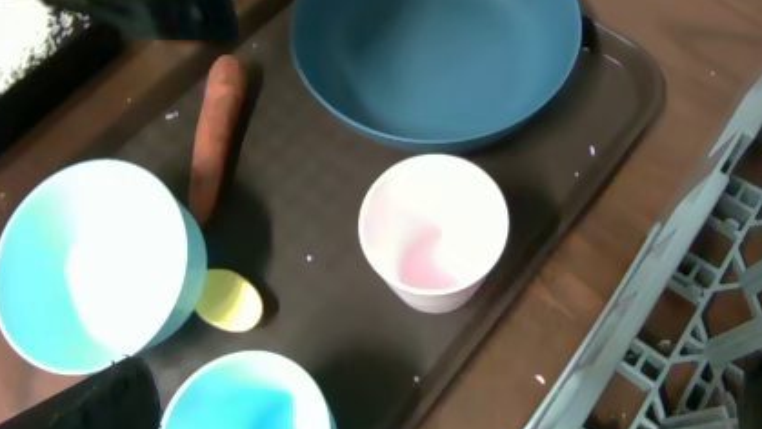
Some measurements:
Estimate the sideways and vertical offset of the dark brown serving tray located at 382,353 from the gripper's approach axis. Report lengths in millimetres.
left 33 and down 166
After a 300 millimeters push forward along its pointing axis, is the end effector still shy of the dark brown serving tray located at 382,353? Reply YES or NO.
NO
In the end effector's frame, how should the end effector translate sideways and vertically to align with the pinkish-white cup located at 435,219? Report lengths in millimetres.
left 2 and down 96
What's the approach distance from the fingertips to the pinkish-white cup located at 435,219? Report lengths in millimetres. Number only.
251
